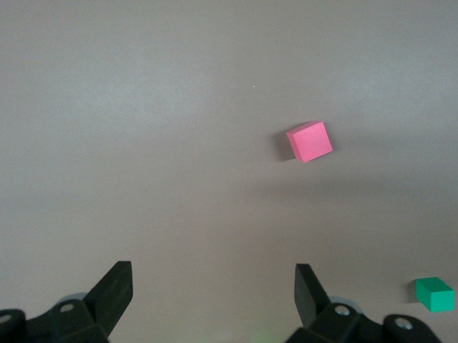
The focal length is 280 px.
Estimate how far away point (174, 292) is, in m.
0.65
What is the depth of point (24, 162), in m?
0.59
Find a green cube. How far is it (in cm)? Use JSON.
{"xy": [433, 293], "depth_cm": 59.0}
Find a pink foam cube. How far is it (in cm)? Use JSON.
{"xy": [309, 139], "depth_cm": 51.5}
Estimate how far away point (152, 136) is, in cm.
57.3
